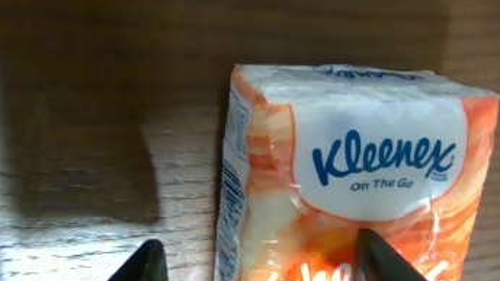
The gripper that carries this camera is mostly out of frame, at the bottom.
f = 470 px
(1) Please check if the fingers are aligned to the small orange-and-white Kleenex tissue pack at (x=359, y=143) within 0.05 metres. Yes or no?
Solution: Yes.
